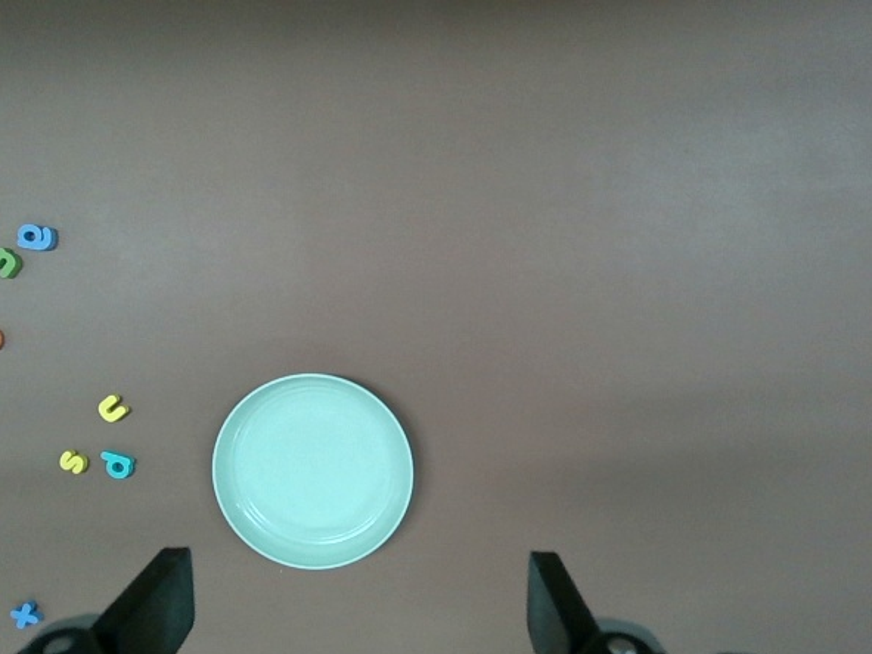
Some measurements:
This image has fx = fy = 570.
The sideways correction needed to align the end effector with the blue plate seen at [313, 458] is 0.076 m left.
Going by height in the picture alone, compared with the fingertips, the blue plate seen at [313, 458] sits higher.
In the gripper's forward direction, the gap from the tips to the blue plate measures 0.408 m.
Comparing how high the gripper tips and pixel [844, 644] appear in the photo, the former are higher.
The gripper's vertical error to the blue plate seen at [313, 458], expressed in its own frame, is 0.091 m down.
